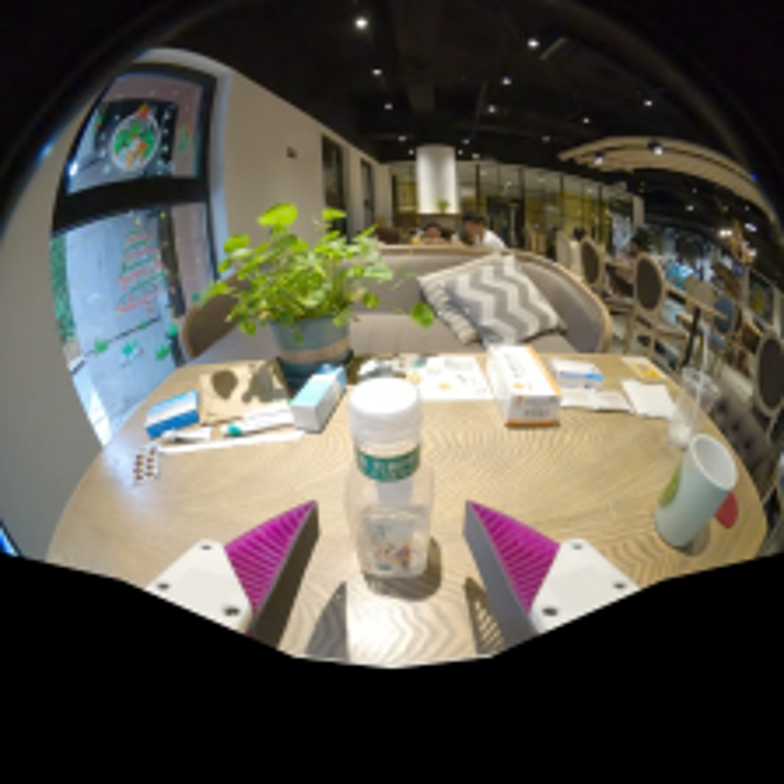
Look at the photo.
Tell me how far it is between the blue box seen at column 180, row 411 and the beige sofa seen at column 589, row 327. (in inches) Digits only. 52
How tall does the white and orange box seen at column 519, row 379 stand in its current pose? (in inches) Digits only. 2
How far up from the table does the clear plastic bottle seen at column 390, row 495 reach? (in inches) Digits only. 6
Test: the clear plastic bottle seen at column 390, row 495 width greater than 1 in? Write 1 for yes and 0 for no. 1
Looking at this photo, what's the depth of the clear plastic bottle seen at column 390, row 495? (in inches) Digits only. 7
